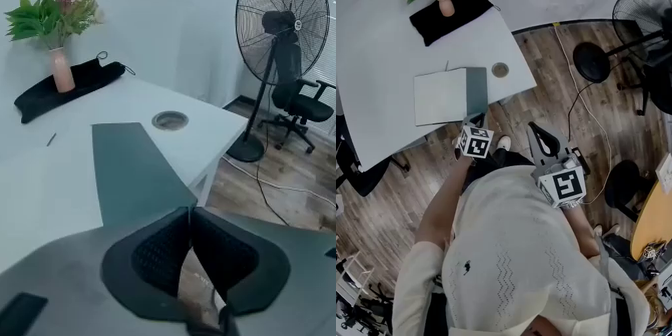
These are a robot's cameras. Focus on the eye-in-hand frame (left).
What distance separates the spot at (89,181) from the camera, in inches? Tell me briefly.

The camera is separated from the spot at (89,181) by 7.2 inches.

What distance separates the spot at (190,60) from the camera, in inches? Tell me briefly.

The camera is separated from the spot at (190,60) by 31.9 inches.

What distance separates the spot at (83,163) from the camera, in inches? Tell me briefly.

The camera is separated from the spot at (83,163) by 7.9 inches.

What distance separates the spot at (153,98) from the camera, in inches? Tell me briefly.

The camera is separated from the spot at (153,98) by 12.9 inches.

What distance separates the spot at (268,211) from the camera, in inches? Tell me briefly.

The camera is separated from the spot at (268,211) by 34.7 inches.

What distance separates the spot at (253,129) from the camera, in inches? Tell me briefly.

The camera is separated from the spot at (253,129) by 55.9 inches.

